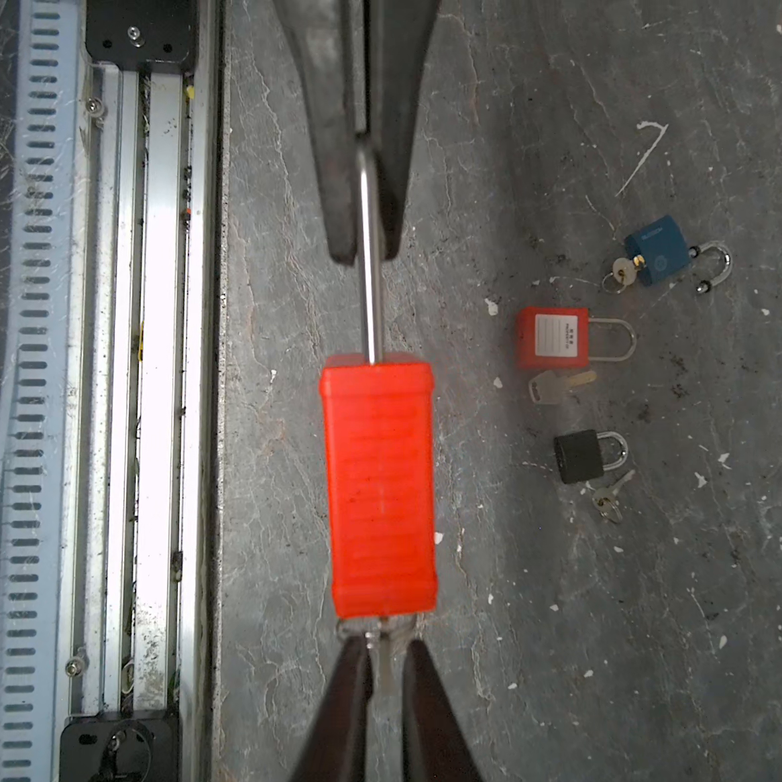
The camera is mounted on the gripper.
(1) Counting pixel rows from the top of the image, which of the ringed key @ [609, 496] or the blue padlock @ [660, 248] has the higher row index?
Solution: the ringed key
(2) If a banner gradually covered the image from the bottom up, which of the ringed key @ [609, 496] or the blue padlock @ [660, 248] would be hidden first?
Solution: the ringed key
